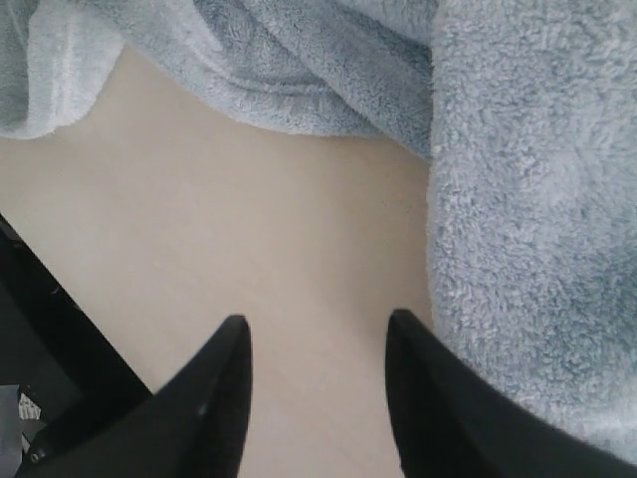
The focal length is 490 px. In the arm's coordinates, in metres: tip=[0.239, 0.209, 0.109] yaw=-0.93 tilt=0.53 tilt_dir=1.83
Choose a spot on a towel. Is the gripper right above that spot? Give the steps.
Towel: at (514, 92)
Going straight down, the gripper lands at: (433, 254)
Offset right in the image ≈ 0.032 m
Offset up in the image ≈ 0.066 m
Image right, in the arm's axes = (cos(yaw), sin(yaw)) = (cos(-0.93), sin(-0.93)) = (0.598, -0.802)
Image up, in the arm's axes = (-sin(yaw), cos(yaw)) = (0.802, 0.598)
Move = offset right × image right + offset up × image up = 0.032 × (0.598, -0.802) + 0.066 × (0.802, 0.598) = (0.072, 0.014) m
Goal = tip + move = (0.239, 0.209) + (0.072, 0.014) = (0.311, 0.223) m
Length of the move = √(0.072² + 0.014²) = 0.073 m
Lined up (within 0.02 m)? 0.073 ≥ 0.02, so no
